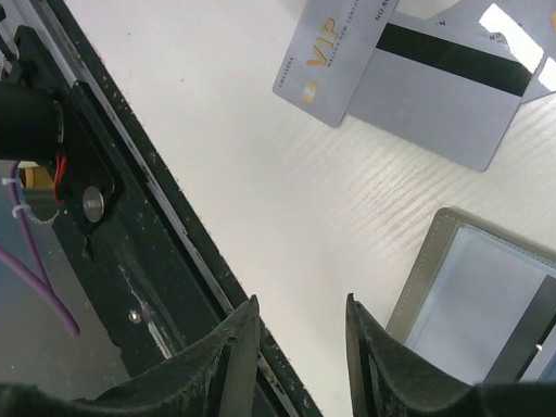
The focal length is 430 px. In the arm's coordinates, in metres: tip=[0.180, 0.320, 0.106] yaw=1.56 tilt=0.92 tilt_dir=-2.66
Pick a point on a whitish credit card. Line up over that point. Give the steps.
Whitish credit card: at (341, 24)
Going straight down, the gripper lands at: (399, 276)
Offset right in the image ≈ -0.032 m
Offset up in the image ≈ 0.136 m
Image right, in the arm's axes = (cos(yaw), sin(yaw)) = (cos(1.56), sin(1.56)) = (0.011, 1.000)
Image up, in the arm's axes = (-sin(yaw), cos(yaw)) = (-1.000, 0.011)
Move = offset right · image right + offset up · image up = -0.032 · (0.011, 1.000) + 0.136 · (-1.000, 0.011) = (-0.136, -0.031) m
New position = tip + move = (0.180, 0.320) + (-0.136, -0.031) = (0.044, 0.289) m
Distance to move = √((-0.136)² + (-0.031)²) = 0.139 m
Lined up before the move (within 0.02 m)? 0.139 ≥ 0.02, so no
